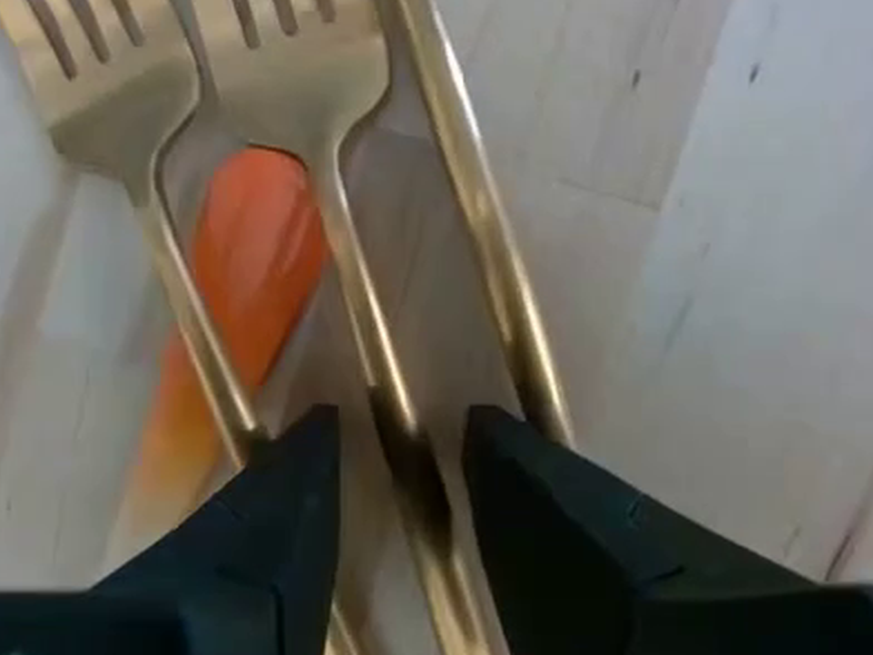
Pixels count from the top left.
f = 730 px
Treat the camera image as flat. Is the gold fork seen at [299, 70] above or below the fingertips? Above
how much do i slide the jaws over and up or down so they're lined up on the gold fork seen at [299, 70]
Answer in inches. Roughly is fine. 1 in to the left, 2 in up
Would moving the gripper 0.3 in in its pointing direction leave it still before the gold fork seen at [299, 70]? Yep
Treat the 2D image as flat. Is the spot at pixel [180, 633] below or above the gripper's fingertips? Below
